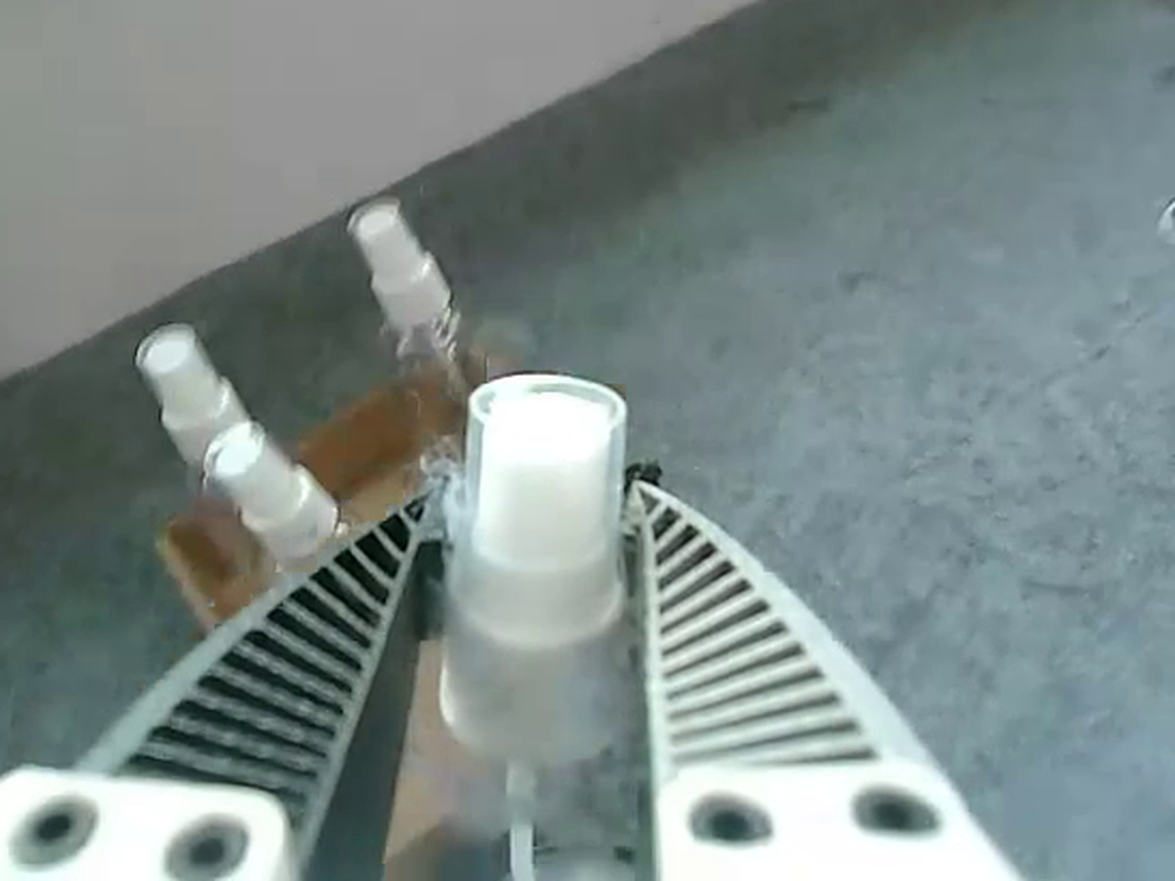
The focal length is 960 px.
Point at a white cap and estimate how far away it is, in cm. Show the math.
Position in the image: (410, 290)
Endpoints: (368, 204), (428, 323)
Size in pixels = sqrt((428 - 368)**2 + (323 - 204)**2) = 133 px
Real size ~ 4.5 cm
Distance = focal length * real size / size in pixels = 960 * 4.5 / 133 = 32.5 cm
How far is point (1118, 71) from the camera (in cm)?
54.5
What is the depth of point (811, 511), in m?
0.390
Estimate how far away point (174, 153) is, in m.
0.462
